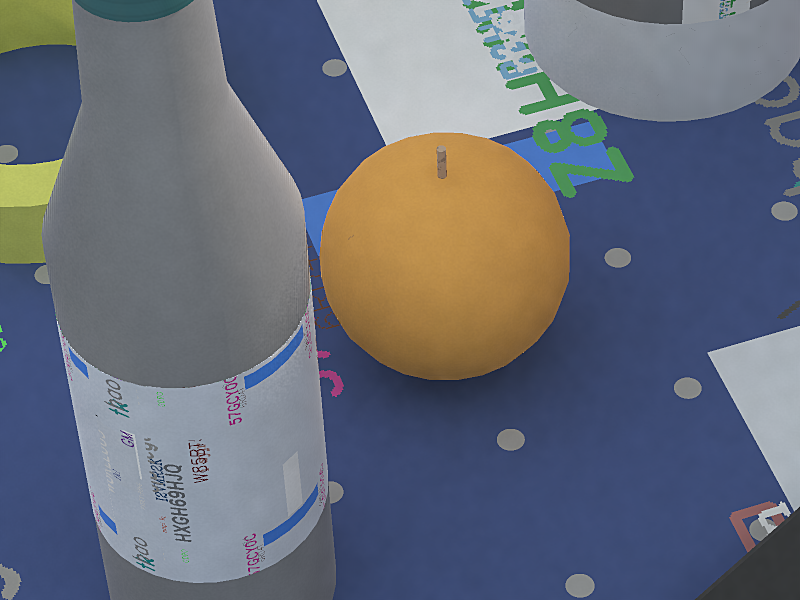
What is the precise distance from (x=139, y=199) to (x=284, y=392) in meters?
0.072

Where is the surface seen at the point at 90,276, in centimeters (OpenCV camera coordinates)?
(-6.8, -0.5, 63.1)

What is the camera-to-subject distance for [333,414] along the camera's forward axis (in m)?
0.789

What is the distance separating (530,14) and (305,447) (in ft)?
0.748

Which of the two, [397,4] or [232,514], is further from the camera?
[397,4]

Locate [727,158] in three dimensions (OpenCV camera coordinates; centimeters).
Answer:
(9.7, -4.2, 84.9)

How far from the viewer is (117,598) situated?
0.732 m

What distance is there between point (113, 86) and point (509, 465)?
218 millimetres

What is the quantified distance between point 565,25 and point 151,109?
27.2 centimetres

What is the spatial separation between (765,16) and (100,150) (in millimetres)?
288

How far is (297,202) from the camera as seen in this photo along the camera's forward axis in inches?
25.50

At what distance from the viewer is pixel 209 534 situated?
0.689 m

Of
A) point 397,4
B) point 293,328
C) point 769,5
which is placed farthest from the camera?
point 397,4

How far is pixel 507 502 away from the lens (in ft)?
2.516

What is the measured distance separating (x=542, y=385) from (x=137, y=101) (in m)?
0.225

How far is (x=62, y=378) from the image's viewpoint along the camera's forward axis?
2.629ft

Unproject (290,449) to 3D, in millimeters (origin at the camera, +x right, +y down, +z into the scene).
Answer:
(-26, 36, 682)

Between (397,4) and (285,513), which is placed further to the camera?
(397,4)

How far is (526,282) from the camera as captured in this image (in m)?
0.758

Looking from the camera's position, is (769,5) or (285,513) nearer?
(285,513)

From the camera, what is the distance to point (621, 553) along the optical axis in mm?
754

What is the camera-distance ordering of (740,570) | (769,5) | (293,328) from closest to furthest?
(293,328) < (740,570) < (769,5)

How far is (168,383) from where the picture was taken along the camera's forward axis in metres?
0.646
